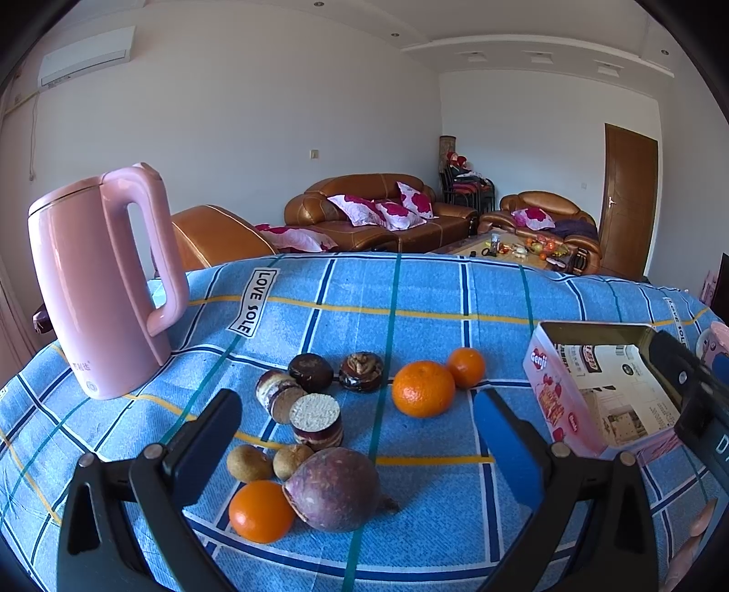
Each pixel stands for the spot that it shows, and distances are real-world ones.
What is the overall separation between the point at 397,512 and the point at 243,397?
14.9 centimetres

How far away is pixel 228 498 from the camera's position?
0.133 metres

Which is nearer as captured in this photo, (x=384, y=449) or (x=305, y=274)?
(x=384, y=449)

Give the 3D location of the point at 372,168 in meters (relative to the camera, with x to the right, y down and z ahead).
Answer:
(0.179, -1.645, 2.919)

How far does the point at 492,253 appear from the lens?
5.062 ft

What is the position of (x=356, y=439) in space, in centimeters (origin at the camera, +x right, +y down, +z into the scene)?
(0.0, 9.1, 18.4)

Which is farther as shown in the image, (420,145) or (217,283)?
(420,145)

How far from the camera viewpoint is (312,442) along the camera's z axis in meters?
0.162

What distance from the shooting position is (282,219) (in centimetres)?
237.5

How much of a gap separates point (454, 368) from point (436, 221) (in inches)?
108.29

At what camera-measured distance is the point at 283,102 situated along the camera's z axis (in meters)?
1.912

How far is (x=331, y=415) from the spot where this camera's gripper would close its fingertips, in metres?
0.052

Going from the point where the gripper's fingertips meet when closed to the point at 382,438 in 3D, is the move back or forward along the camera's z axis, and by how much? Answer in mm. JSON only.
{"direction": "forward", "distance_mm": 52}

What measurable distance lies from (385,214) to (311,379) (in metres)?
2.316

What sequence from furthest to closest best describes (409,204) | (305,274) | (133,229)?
(409,204)
(133,229)
(305,274)

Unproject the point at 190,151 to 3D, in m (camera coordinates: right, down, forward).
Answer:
(-1.238, -1.193, 1.562)

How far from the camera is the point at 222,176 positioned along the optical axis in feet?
6.014

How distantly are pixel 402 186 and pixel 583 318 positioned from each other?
9.717 feet

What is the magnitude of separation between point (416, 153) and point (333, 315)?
3901 millimetres

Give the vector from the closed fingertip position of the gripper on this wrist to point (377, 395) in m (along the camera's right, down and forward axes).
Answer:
(0.017, 0.034, 0.092)

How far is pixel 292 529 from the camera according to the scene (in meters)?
0.121

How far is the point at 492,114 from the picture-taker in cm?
302.9

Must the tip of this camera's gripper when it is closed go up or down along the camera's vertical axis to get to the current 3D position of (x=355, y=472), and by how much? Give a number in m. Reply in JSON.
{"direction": "down", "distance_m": 0.043}

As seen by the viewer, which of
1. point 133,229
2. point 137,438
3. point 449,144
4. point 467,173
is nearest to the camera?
point 137,438

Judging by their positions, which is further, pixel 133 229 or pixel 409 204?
pixel 409 204

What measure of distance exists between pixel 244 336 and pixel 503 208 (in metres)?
3.830

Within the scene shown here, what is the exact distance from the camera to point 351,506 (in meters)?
0.106
